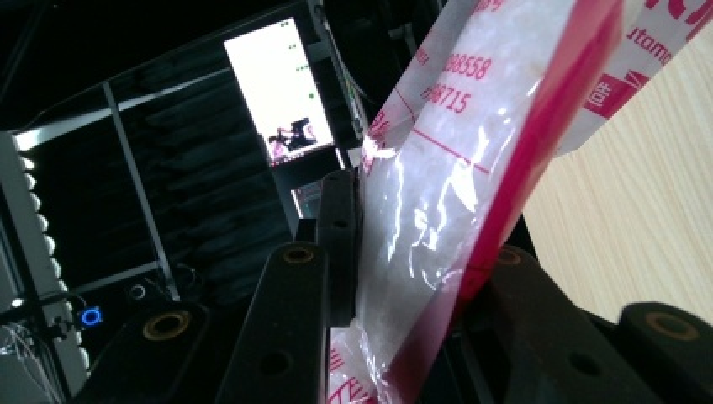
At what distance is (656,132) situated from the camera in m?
0.27

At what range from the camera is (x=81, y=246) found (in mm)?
2599

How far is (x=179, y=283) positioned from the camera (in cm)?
257.2

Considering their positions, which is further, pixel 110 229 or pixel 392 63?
pixel 110 229

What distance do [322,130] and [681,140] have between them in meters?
1.77

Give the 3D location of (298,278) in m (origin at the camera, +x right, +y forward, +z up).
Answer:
(-0.011, 0.069, -0.014)

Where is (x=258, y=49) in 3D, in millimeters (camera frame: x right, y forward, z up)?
(-518, 1918, 805)

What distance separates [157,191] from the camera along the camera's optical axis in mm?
2605

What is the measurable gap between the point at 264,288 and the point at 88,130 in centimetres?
325.6

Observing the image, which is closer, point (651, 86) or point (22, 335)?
point (651, 86)

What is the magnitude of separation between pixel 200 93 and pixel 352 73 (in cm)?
180.2

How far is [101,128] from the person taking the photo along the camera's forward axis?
264.3 centimetres

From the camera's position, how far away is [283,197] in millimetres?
1999

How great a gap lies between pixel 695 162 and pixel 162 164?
287.6 cm

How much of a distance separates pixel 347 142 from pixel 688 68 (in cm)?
178.7

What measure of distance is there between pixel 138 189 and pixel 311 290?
296.3 cm

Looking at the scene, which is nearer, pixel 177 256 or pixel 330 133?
pixel 330 133

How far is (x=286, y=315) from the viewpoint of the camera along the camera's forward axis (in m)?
0.06

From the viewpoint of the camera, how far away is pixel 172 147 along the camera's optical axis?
8.576 ft

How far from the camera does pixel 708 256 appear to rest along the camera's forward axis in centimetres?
25.9

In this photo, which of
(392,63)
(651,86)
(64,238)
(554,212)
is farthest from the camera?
(64,238)

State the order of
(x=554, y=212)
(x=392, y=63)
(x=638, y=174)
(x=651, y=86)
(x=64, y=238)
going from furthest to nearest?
(x=64, y=238) > (x=392, y=63) > (x=554, y=212) > (x=638, y=174) > (x=651, y=86)

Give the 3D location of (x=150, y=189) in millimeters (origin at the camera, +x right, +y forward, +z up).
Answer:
(-1471, 2596, 93)
